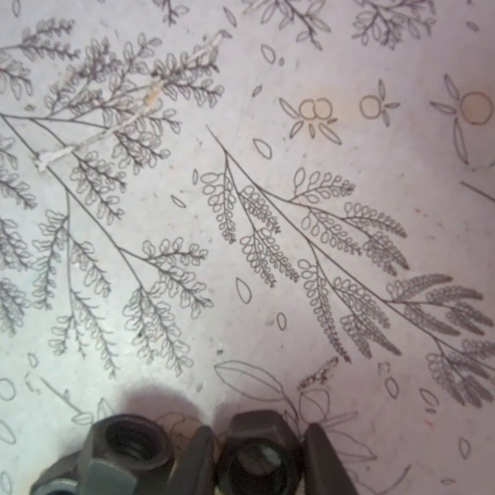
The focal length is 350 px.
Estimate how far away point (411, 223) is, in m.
0.095
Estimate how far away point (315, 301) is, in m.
0.097
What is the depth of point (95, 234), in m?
0.099
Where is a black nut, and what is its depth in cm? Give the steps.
Position in the image: (260, 467)
Endpoints: (223, 451), (300, 476)
Span in the image = √((300 − 223)² + (476 − 451)²) = 81 px
Real span ≈ 2.0 cm
Distance from the camera = focal length × real span / span in the image = 350 × 2.0 / 81 = 8.6 cm
